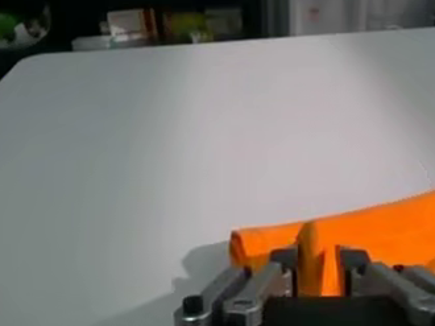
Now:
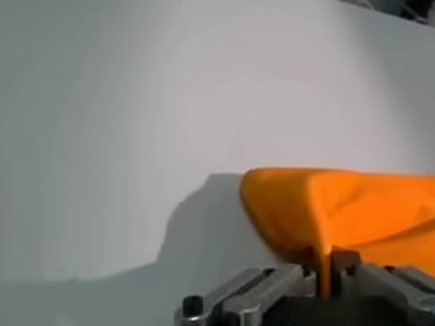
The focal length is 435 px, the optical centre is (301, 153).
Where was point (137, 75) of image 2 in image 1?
[182, 140]
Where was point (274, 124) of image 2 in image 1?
[294, 146]
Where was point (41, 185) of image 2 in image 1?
[126, 227]
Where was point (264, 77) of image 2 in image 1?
[282, 113]
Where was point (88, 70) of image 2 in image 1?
[147, 146]
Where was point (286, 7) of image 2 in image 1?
[297, 54]
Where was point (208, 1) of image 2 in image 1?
[231, 71]
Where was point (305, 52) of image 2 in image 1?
[316, 84]
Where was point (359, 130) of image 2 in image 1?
[369, 131]
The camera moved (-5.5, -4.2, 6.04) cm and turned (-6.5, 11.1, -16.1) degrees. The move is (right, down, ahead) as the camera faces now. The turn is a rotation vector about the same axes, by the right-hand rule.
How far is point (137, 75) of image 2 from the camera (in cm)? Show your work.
Match in image 1: (182, 140)
Lens distortion: small
With the camera's turn undone = (182, 140) rotated by (6.5, -11.1, 16.1) degrees = (100, 40)
Parallax in x = 100 - 137 = -37 px
Pixels from centre = 100 - 301 = -201 px
Depth = (focal length * move right - pixels from centre * move ahead) / parallax = (435 * (-5.5) - (-201) * 6.04) / (-37) = (-2392.5 - (-1214.04)) / (-37) = -1178.46 / (-37) = 31.9 cm
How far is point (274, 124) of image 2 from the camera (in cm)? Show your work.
Match in image 1: (294, 146)
Lens distortion: small
With the camera's turn undone = (294, 146) rotated by (6.5, -11.1, 16.1) degrees = (218, 82)
Parallax in x = 218 - 274 = -56 px
Pixels from centre = 218 - 301 = -83 px
Depth = (focal length * move right - pixels from centre * move ahead) / parallax = (435 * (-5.5) - (-83) * 6.04) / (-56) = (-2392.5 - (-501.32)) / (-56) = -1891.18 / (-56) = 33.8 cm
